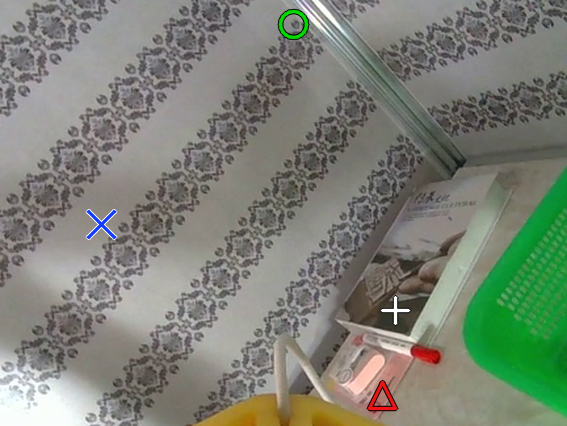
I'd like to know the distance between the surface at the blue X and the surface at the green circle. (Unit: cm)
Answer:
Roughly 42.9cm.
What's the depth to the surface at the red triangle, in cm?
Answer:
Roughly 65.5cm.
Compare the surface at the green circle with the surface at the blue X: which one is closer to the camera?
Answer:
The surface at the blue X.
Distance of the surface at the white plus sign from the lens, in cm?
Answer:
Roughly 68.9cm.
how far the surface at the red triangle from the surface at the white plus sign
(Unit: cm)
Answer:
Roughly 11.0cm.
